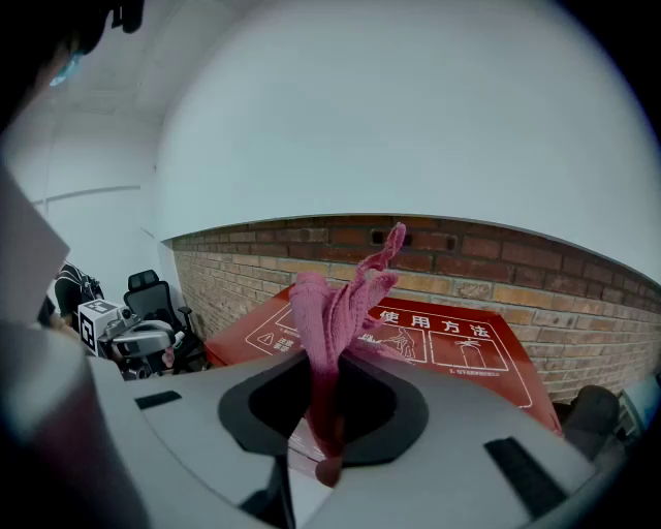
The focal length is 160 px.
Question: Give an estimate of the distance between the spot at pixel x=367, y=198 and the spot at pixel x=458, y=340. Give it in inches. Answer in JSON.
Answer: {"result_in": 11.0}

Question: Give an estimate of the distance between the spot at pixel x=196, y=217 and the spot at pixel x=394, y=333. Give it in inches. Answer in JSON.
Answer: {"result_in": 36.3}

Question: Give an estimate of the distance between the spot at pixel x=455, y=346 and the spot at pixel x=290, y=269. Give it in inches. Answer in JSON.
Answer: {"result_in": 21.7}

